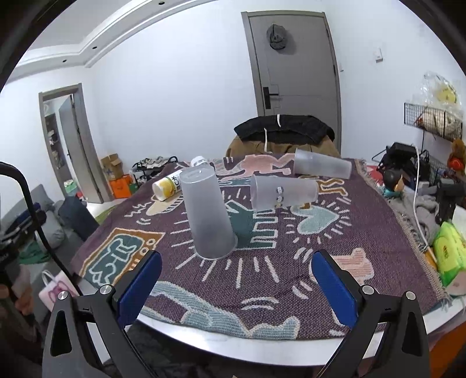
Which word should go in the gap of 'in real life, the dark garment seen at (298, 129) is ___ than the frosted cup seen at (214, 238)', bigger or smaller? bigger
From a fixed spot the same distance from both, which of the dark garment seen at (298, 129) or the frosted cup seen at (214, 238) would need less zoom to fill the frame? the dark garment
